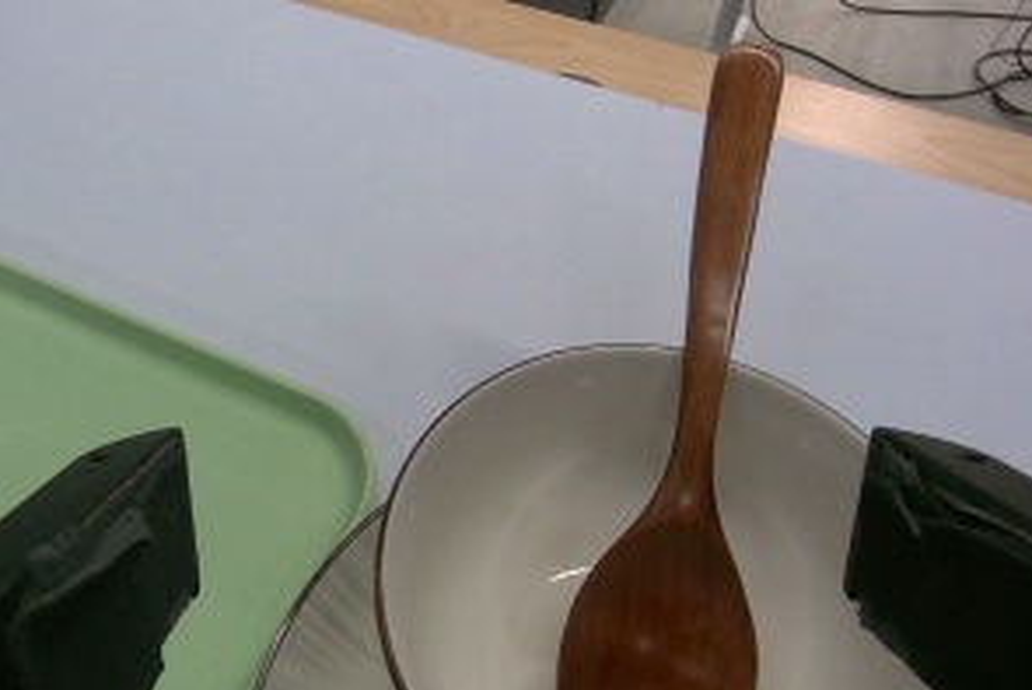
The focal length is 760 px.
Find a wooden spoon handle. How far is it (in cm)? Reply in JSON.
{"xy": [750, 68], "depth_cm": 18.4}
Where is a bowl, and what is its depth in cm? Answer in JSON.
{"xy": [526, 481], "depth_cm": 18.8}
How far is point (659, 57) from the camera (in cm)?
43.3
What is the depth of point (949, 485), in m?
0.081
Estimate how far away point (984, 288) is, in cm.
30.0
